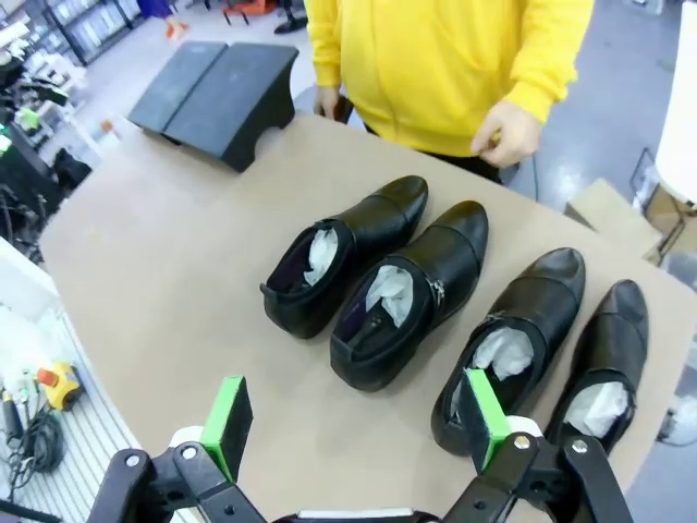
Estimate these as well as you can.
Depth ordering question: the surface at (494, 267) in front of the surface at (550, 423) relative to the camera? Reply YES or NO. Answer: NO
Depth ordering question: the surface at (600, 84) in front of the surface at (399, 435) relative to the camera? Reply YES or NO. Answer: NO
Depth ordering question: the surface at (65, 507) in front of the surface at (533, 34) relative to the camera? Reply YES or NO. Answer: NO
How far off is the shoes at (408, 295) from whoever took this picture? Answer: The distance from the camera to the shoes at (408, 295) is 41.4 centimeters.
